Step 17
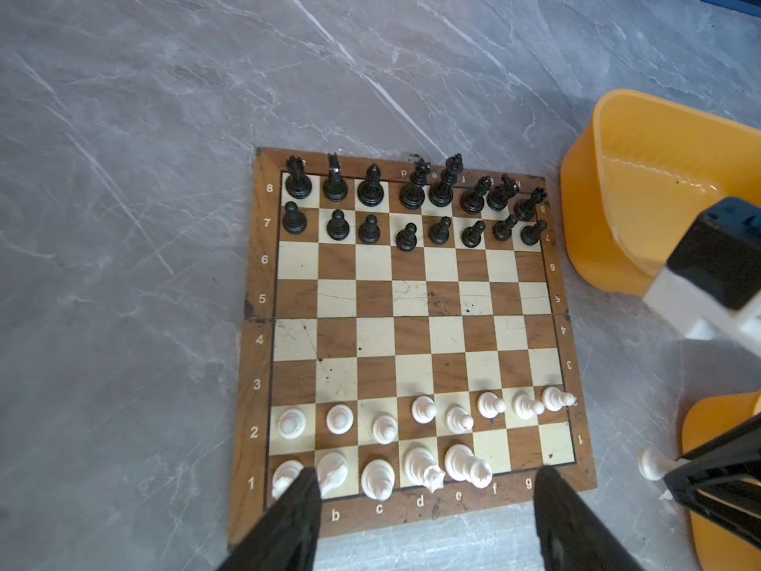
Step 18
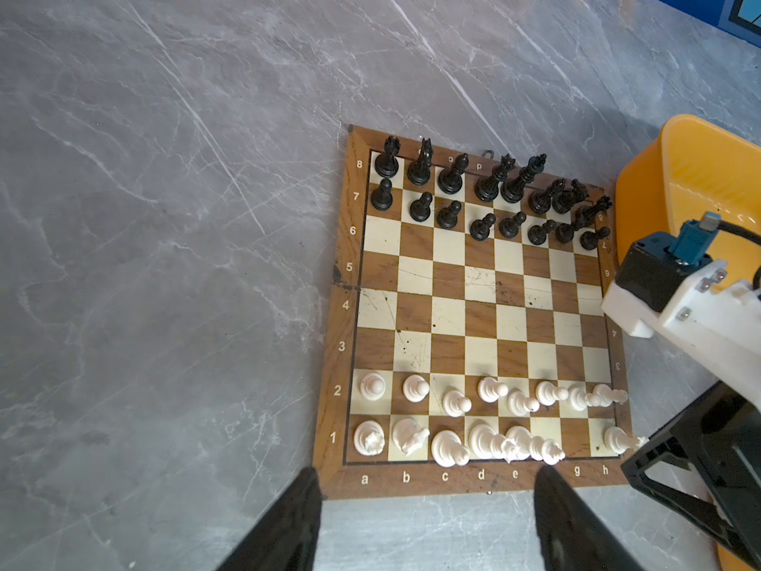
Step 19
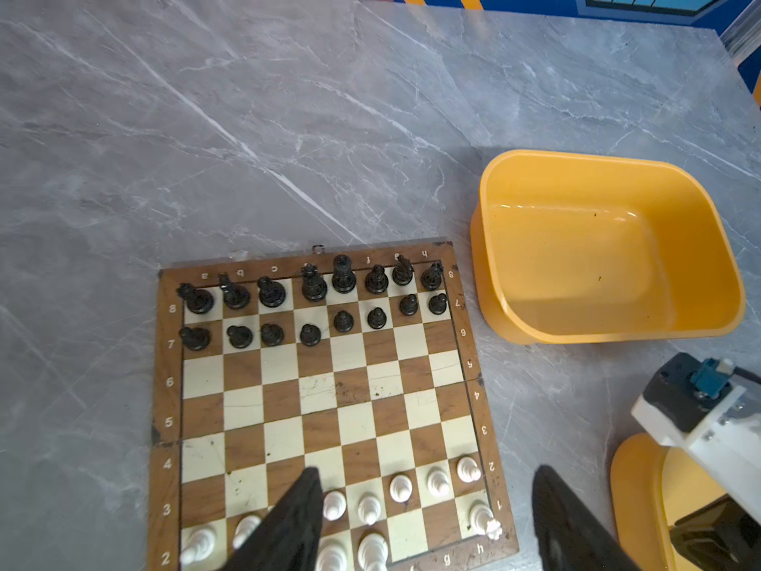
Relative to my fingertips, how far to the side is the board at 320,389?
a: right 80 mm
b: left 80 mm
b: left 80 mm
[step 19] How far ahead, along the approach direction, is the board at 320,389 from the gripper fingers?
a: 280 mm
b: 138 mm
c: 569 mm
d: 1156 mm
b: 138 mm
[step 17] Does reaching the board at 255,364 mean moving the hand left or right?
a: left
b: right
a: left
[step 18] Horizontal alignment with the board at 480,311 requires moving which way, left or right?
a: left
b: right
b: right
